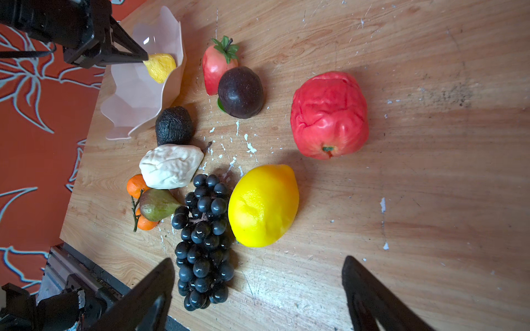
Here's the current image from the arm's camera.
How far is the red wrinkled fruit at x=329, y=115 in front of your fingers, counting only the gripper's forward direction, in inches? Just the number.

3.2

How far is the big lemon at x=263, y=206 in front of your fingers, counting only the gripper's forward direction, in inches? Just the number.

2.9

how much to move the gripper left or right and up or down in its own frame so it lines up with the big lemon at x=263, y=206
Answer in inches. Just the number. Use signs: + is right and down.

(0.1, 0.9)

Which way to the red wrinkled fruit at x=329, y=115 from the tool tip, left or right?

right

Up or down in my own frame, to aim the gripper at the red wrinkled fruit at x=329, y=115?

up

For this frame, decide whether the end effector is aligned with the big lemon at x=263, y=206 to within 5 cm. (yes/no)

Yes

